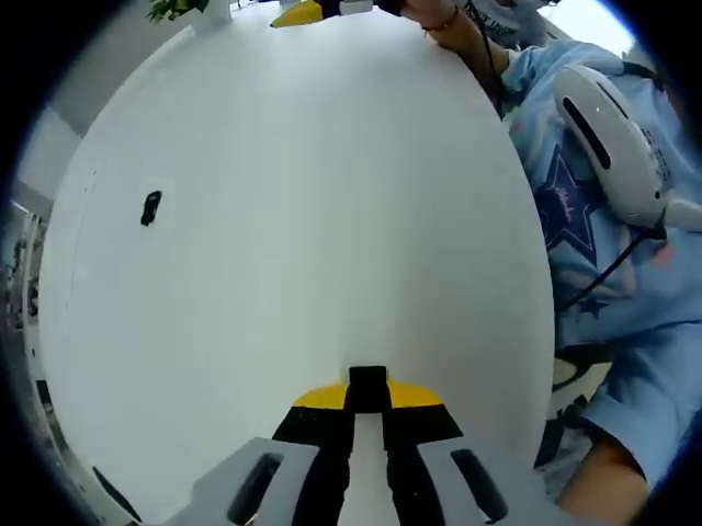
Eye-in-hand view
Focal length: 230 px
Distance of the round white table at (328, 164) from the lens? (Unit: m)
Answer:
0.147
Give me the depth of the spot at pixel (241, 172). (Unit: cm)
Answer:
14.6
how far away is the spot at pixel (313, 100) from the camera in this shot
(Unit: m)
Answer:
0.161
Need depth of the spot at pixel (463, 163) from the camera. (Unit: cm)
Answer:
15.0
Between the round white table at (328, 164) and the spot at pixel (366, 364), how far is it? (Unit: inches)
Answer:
5.2
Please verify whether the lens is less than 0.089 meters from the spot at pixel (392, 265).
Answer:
no
